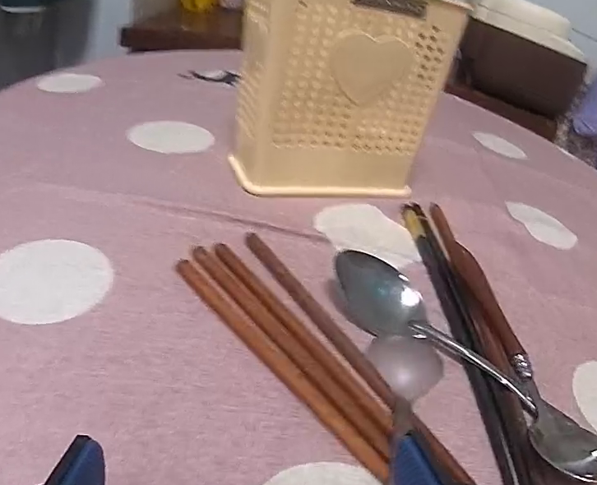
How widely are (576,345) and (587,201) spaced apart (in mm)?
290

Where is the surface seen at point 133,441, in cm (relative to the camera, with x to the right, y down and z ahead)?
(-6.0, 7.2, 16.8)

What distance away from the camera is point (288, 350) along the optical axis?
0.218 m

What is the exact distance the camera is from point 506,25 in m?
0.720

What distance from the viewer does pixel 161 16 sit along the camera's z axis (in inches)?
36.22

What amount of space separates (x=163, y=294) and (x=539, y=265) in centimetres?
26.4

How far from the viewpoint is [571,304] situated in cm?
30.7

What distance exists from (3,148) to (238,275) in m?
0.237

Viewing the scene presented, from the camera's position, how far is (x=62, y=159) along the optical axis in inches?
13.35

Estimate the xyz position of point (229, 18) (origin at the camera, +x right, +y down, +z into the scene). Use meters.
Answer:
(-0.134, -0.472, 0.973)

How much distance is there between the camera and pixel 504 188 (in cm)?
45.0

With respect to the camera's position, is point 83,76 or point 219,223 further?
point 83,76

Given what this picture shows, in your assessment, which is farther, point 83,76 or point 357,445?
point 83,76

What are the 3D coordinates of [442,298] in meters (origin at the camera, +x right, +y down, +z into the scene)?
(0.082, 0.030, 0.277)

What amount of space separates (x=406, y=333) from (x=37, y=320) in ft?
0.569

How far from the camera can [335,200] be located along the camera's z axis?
1.154 feet

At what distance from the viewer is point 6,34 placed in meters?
0.697

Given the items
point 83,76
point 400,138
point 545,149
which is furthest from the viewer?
point 545,149

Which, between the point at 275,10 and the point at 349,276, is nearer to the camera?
the point at 349,276

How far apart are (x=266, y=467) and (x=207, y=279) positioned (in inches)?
4.37

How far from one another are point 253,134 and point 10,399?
0.221 m

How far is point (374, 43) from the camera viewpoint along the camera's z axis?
297 millimetres

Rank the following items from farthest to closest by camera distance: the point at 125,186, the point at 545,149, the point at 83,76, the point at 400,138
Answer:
the point at 545,149 → the point at 83,76 → the point at 400,138 → the point at 125,186
